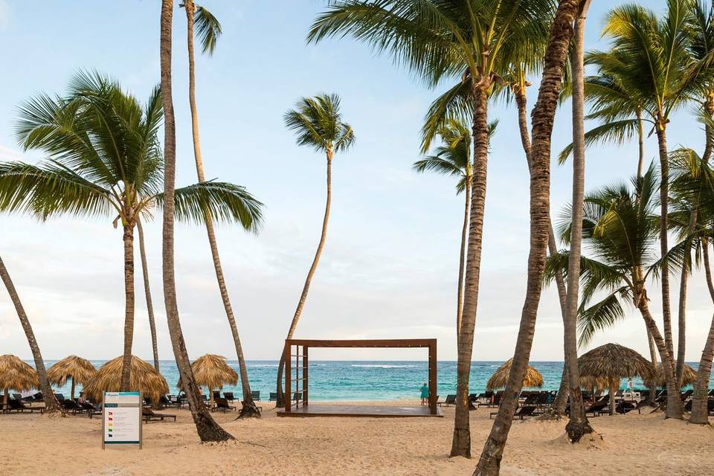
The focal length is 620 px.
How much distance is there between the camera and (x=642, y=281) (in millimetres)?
15195

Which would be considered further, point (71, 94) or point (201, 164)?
point (201, 164)

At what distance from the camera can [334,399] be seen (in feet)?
152

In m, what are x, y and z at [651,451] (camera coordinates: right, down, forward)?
(5.01, 3.62, 10.49)

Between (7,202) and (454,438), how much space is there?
11.0m

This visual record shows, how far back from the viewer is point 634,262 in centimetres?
1532

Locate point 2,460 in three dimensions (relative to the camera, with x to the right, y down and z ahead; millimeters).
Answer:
(-5270, 3312, 9180)

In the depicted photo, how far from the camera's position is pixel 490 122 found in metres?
23.8

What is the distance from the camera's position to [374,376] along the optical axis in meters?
72.8

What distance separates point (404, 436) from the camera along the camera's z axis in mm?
12336

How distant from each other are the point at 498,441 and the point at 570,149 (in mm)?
13091

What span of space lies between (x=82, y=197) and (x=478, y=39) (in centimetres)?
957

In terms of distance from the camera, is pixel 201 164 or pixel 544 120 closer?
pixel 544 120

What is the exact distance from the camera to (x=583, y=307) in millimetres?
18188

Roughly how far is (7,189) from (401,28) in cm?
946

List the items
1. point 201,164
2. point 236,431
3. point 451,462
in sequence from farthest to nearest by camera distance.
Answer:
1. point 201,164
2. point 236,431
3. point 451,462

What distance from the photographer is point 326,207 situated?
23250 mm

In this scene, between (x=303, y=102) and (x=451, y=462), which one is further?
(x=303, y=102)

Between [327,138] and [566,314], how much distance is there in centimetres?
1380

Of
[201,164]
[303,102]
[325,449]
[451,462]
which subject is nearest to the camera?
[451,462]

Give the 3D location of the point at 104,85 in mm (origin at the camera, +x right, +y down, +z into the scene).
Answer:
(-5659, -3426, 13836)

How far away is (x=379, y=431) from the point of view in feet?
43.7

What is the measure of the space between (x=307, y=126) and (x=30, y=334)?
11.5 metres
